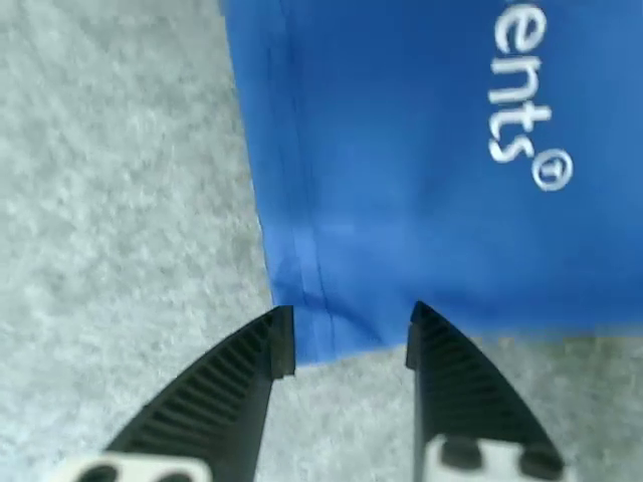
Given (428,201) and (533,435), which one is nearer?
(533,435)

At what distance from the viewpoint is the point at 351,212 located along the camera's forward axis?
15.9cm

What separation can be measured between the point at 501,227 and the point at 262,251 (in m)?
0.086

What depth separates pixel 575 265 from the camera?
0.551 ft

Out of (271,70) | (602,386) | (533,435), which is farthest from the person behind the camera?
(602,386)

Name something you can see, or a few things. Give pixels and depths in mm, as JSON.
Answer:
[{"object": "blue shirt", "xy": [402, 151], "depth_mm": 151}]

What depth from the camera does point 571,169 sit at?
154mm

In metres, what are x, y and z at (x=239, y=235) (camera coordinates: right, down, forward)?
(-0.026, 0.000, 0.166)

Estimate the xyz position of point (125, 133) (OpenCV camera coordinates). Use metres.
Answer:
(-0.060, -0.033, 0.148)

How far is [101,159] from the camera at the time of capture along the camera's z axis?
0.495 feet

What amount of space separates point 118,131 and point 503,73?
0.123m

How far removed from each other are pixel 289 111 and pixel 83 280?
9.9 centimetres

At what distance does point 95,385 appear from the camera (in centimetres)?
19.5

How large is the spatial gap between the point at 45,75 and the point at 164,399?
0.107 m

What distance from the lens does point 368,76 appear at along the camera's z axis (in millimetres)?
141

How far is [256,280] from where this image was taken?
0.176 m

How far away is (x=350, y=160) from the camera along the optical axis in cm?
15.2

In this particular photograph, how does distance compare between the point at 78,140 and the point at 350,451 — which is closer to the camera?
the point at 78,140
